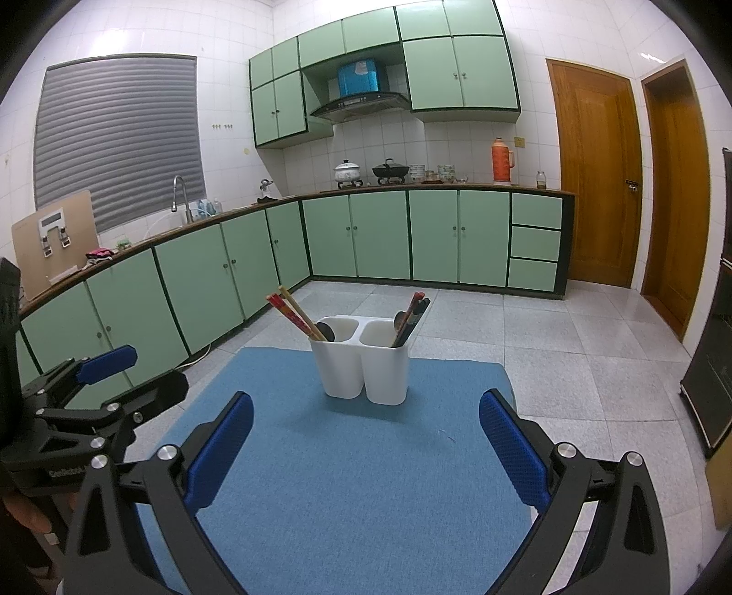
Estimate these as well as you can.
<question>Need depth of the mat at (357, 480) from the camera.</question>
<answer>Somewhere near 32.2 cm.</answer>
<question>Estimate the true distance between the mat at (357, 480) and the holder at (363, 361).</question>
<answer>Somewhere around 17.3 cm.</answer>
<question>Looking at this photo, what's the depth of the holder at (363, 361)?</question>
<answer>Estimated at 41.0 cm.</answer>
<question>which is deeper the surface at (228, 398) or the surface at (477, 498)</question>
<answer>Probably the surface at (228, 398).</answer>
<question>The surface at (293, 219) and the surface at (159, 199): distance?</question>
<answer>The distance is about 114.4 cm.</answer>
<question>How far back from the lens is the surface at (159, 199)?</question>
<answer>It's about 152.0 cm away.</answer>
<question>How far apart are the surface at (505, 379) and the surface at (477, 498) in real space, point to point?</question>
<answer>approx 25.3 cm</answer>
